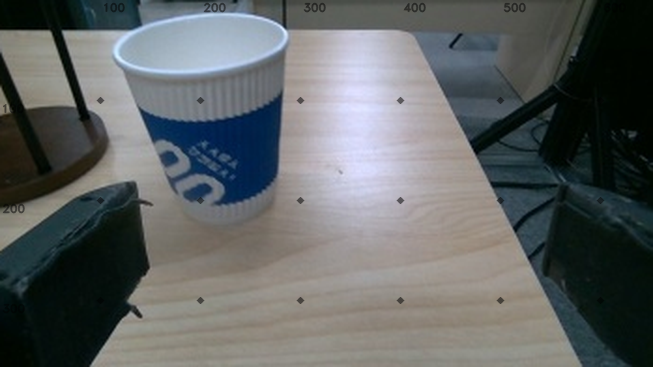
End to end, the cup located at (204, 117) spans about 106 millimetres.
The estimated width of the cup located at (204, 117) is 64 millimetres.
